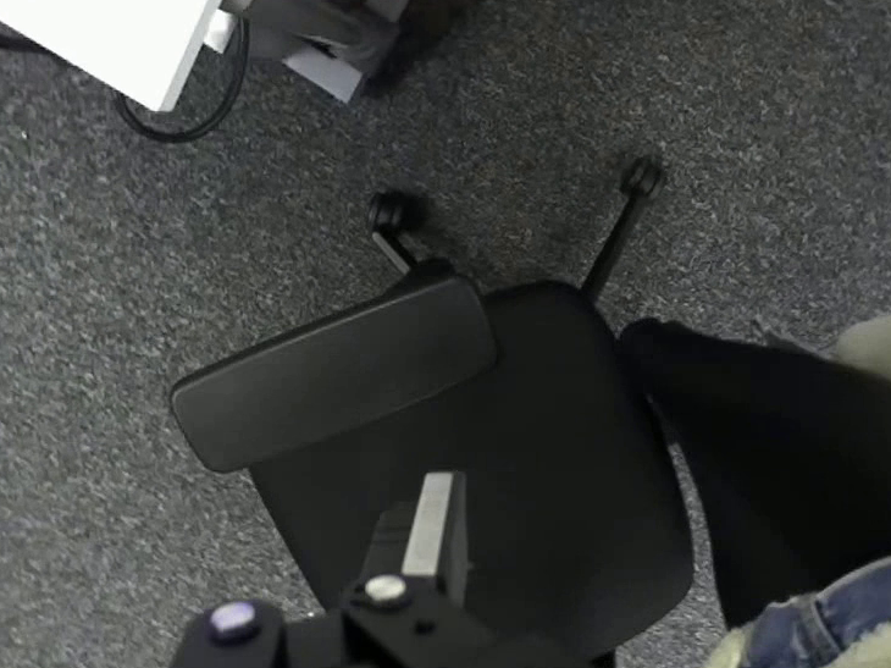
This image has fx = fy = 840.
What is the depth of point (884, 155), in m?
1.255
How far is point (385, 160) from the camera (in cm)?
125.0
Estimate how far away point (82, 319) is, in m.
1.328
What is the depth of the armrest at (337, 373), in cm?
61.4
